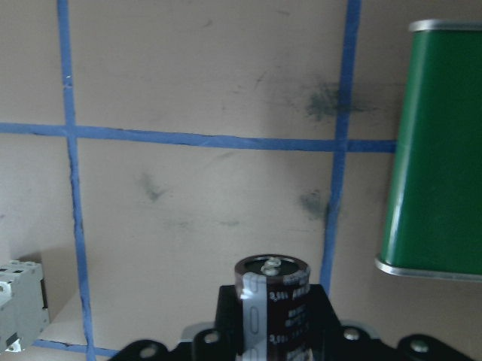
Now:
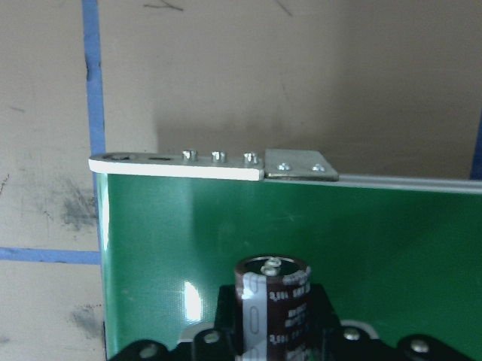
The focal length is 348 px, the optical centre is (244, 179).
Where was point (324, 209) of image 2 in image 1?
out of view
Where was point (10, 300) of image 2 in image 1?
[247, 185]
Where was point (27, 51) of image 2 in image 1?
out of view
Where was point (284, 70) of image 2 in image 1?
out of view
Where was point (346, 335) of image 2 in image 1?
on the gripper
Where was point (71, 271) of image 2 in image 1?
[306, 158]
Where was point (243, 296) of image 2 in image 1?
moved
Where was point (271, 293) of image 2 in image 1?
moved
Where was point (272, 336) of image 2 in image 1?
moved
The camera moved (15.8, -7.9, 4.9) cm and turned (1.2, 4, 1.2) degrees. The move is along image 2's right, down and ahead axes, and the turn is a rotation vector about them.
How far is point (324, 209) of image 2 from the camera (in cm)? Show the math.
Match in image 1: out of view, so can't triangulate
Depth ≈ 15.9 cm
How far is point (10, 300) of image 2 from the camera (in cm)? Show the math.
Match in image 1: (247, 185)
Lens distortion: small
Corrected for the turn = (247, 185) rotated by (-1.2, -4, -1.2) degrees = (223, 193)
Disparity in x = 223 − 10 = 213 px
Pixels from centre = 223 − 244 = -21 px
Depth = (focal length × move right − pixels from centre × move ahead) ÷ disparity = (348 × 15.8 − (-21) × 4.9) ÷ 213 = (5498.4 − (-102.9)) ÷ 213 = 5601.3 ÷ 213 = 26.3 cm
